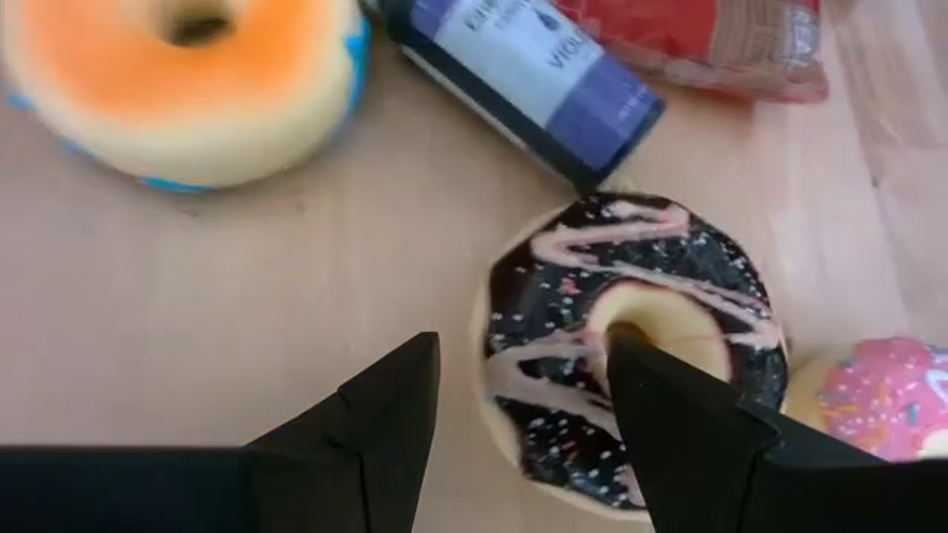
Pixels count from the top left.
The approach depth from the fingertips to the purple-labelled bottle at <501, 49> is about 3.9 centimeters.
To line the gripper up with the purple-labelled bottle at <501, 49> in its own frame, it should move 0.4 centimeters to the left and 6.7 centimeters up.
